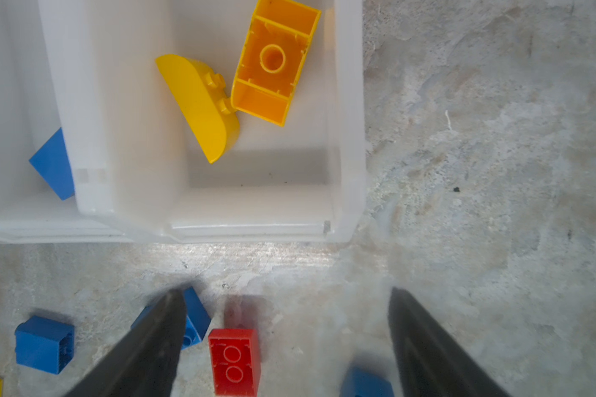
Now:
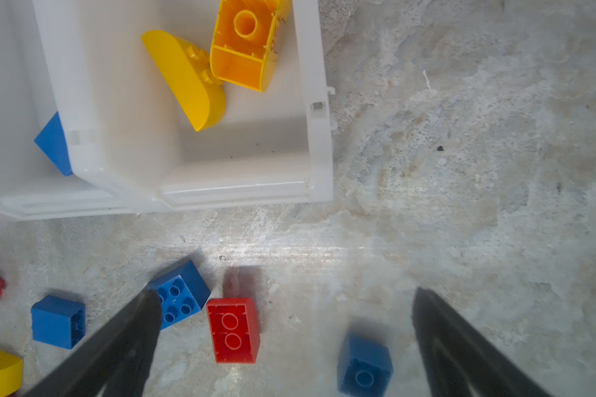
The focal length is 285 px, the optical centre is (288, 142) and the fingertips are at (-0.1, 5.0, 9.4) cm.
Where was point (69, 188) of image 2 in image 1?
[67, 215]
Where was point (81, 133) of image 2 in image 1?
[91, 172]
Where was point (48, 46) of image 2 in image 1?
[58, 76]
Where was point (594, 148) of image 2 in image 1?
out of view
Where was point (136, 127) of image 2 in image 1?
[147, 160]
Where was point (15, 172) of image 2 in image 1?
[7, 193]
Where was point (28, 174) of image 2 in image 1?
[19, 195]
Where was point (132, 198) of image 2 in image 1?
[138, 234]
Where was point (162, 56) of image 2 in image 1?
[177, 82]
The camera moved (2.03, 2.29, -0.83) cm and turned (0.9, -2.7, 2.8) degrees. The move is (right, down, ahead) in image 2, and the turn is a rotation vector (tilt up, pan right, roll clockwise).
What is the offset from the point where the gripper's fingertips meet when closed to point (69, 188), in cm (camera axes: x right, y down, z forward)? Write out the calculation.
Match in image 1: (67, 215)
Lens distortion: small
With the camera's turn undone = (67, 215) rotated by (-0.9, 2.7, -2.8) degrees = (91, 227)
Parallax in y = 227 − 188 = 39 px
Pixels from centre = 227 − 142 = 85 px
Depth = (focal length × move down − pixels from centre × move ahead) / parallax = (285 × 2.29 − 85 × (-0.83)) / 39 = (652.65 − (-70.55)) / 39 = 723.2 / 39 = 18.5 cm
Right of the camera ≈ -14.1 cm
Down from the camera ≈ 2.8 cm
From the fingertips = (right, down, depth) − fingertips = (-14.1, 2.8, 18.5) − (-0.1, 5.0, 9.4) = (-14.0, -2.2, 9.1) cm
Would closing now pinch that exact spot? no
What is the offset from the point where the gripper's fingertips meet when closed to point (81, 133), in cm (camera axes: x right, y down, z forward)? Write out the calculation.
Match in image 1: (91, 172)
Lens distortion: small
With the camera's turn undone = (91, 172) rotated by (-0.9, 2.7, -2.8) degrees = (112, 185)
Parallax in y = 185 − 133 = 52 px
Pixels from centre = 185 − 142 = 43 px
Depth = (focal length × move down − pixels from centre × move ahead) / parallax = (285 × 2.29 − 43 × (-0.83)) / 52 = (652.65 − (-35.69)) / 52 = 688.34 / 52 = 13.2 cm
Right of the camera = (x − centre x) × depth / focal length = (81 − 288) × 13.2 / 285 = -9.6 cm
Down from the camera = (y − centre y) × depth / focal length = (133 − 142) × 13.2 / 285 = -0.4 cm
From the fingertips = (right, down, depth) − fingertips = (-9.6, -0.4, 13.2) − (-0.1, 5.0, 9.4) = (-9.5, -5.4, 3.8) cm
Would closing now pinch that exact spot? no
